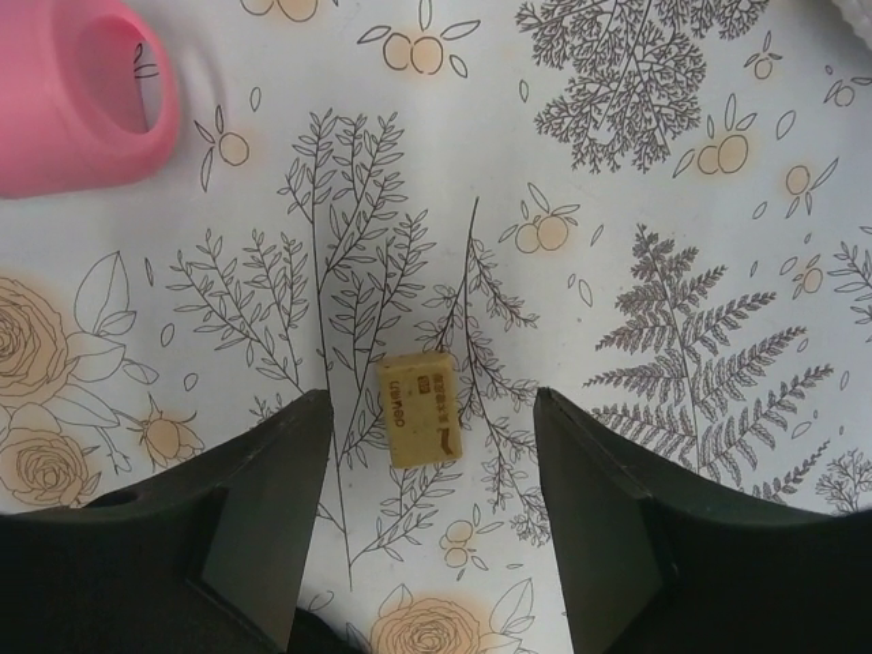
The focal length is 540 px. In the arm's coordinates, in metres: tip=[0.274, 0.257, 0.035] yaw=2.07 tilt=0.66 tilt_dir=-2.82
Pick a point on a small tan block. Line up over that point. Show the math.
Small tan block: pixel (416, 410)
Where the gripper would land: (428, 392)
Gap right in the image: about -0.003 m
Gap up in the image: about -0.006 m
Image right, in the arm's axes = (cos(yaw), sin(yaw)) = (cos(2.07), sin(2.07)) = (-0.479, 0.878)
Image up, in the arm's axes = (-sin(yaw), cos(yaw)) = (-0.878, -0.479)
Move = gap right * image right + gap up * image up = -0.003 * (-0.479, 0.878) + (-0.006) * (-0.878, -0.479) = (0.007, 0.000) m
Target = tip + move = (0.274, 0.257) + (0.007, 0.000) = (0.281, 0.257) m
Distance to move = sqrt(0.007^2 + 0.000^2) = 0.007 m
Already lined up (within 0.02 m)? 0.007 < 0.02, so yes
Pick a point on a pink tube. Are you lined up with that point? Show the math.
Pink tube: pixel (75, 96)
Where the gripper would land: (428, 392)
Gap right in the image: about -0.073 m
Gap up in the image: about 0.074 m
Image right, in the arm's axes = (cos(yaw), sin(yaw)) = (cos(2.07), sin(2.07)) = (-0.479, 0.878)
Image up, in the arm's axes = (-sin(yaw), cos(yaw)) = (-0.878, -0.479)
Move = gap right * image right + gap up * image up = -0.073 * (-0.479, 0.878) + 0.074 * (-0.878, -0.479) = (-0.030, -0.100) m
Target = tip + move = (0.274, 0.257) + (-0.030, -0.100) = (0.244, 0.157) m
Distance to move = sqrt((-0.030)^2 + (-0.100)^2) = 0.104 m
Lined up (within 0.02 m)? 0.104 >= 0.02, so no
